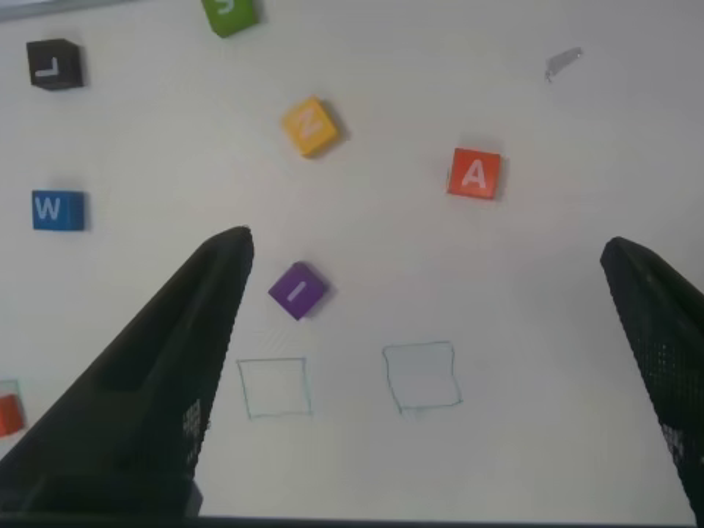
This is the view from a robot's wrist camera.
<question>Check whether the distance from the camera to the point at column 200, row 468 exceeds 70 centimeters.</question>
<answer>no</answer>
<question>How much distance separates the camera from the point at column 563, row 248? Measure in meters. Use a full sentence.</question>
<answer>The camera sees the point at column 563, row 248 at a depth of 0.313 meters.</answer>
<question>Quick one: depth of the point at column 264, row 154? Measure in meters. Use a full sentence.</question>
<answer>The point at column 264, row 154 has a depth from the camera of 0.346 meters.</answer>
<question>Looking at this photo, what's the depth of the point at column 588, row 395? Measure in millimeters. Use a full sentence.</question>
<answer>From the viewpoint of this photo, the point at column 588, row 395 is 319 millimeters away.</answer>
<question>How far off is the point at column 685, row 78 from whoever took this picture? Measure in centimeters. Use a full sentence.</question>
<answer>The distance between the lens and the point at column 685, row 78 is 28.9 centimeters.</answer>
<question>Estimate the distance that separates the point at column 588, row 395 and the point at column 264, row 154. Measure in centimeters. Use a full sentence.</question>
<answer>The Euclidean distance from the point at column 588, row 395 to the point at column 264, row 154 measures 28.5 centimeters.</answer>
